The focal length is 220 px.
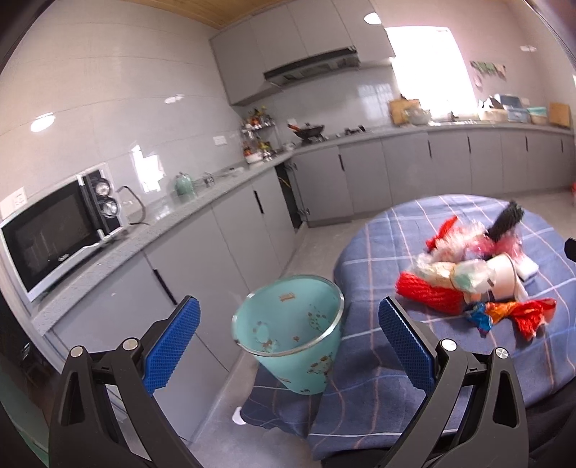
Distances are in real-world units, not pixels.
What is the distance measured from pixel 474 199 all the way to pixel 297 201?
5.631ft

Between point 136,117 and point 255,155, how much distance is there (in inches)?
42.71

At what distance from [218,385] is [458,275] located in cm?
96.5

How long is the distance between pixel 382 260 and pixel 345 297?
0.119 meters

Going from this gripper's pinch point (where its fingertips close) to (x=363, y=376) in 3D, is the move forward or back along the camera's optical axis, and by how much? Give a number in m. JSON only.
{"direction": "forward", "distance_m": 0.140}

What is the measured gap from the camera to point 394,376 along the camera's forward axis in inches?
9.18

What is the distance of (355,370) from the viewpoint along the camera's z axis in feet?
0.935

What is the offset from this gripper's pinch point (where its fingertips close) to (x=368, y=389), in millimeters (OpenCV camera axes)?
(114, 183, 116)

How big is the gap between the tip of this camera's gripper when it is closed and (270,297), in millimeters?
399

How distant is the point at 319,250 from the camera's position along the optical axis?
1.801 metres

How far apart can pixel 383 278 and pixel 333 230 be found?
66.46 inches

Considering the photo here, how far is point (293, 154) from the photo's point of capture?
6.296 ft

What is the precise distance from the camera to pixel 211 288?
86.4cm

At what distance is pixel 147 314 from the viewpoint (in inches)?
22.05

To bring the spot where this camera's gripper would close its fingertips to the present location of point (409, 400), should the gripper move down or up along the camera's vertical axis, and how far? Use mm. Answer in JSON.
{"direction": "down", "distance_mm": 165}

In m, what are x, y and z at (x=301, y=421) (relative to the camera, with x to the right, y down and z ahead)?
(0.029, 0.421, 0.377)

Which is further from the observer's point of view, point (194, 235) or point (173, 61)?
point (173, 61)

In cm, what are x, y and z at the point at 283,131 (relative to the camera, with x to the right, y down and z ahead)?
(-5.6, -121.5, 237.7)

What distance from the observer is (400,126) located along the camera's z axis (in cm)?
188.7

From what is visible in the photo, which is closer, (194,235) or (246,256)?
(194,235)

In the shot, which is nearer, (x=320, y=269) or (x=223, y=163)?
(x=320, y=269)

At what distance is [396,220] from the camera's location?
564 mm

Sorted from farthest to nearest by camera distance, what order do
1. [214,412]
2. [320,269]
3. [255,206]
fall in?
[320,269] → [255,206] → [214,412]

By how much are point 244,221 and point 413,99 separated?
6.972 feet

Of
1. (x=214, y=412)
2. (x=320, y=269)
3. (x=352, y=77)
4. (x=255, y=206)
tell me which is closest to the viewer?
(x=214, y=412)

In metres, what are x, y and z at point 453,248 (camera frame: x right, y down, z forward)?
(0.290, 0.021, 0.311)

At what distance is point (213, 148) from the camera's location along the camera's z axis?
1815 mm
